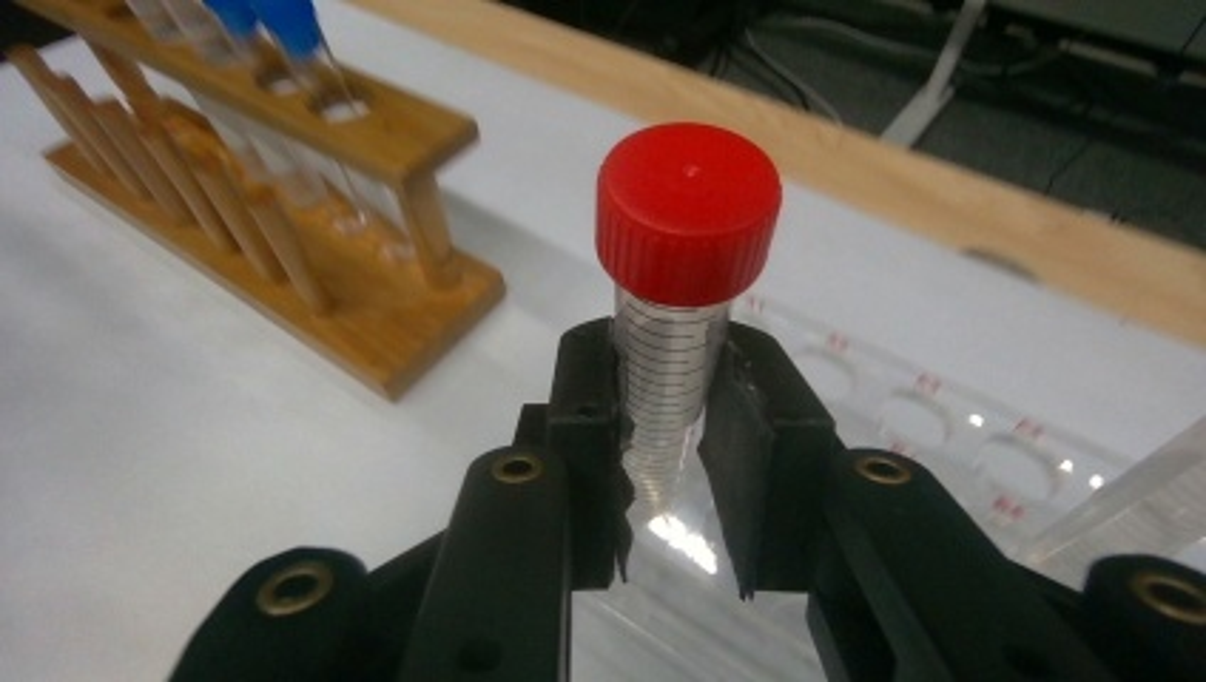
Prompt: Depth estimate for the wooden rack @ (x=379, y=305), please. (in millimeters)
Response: 244

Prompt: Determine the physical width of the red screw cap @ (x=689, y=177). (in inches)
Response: 0.7

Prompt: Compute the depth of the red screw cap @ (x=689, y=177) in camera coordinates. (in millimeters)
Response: 63

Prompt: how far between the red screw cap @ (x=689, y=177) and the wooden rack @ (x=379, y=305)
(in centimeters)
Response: 20.5

